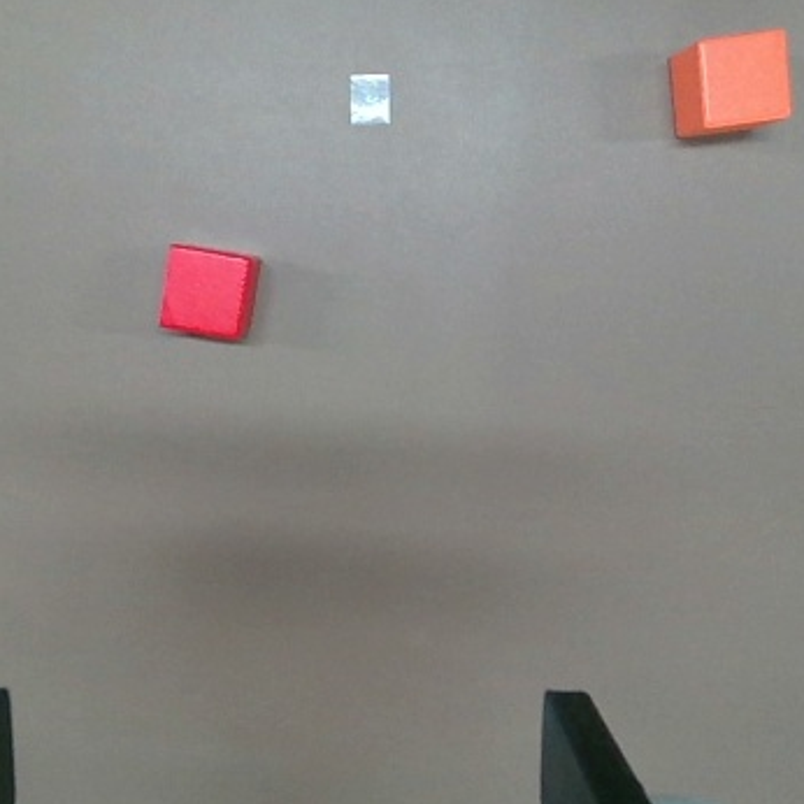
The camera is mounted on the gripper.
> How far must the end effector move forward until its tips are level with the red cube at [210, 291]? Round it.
37 centimetres
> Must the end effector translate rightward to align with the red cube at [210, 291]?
no
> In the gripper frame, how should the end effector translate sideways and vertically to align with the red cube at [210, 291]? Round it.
left by 6 centimetres / up by 8 centimetres
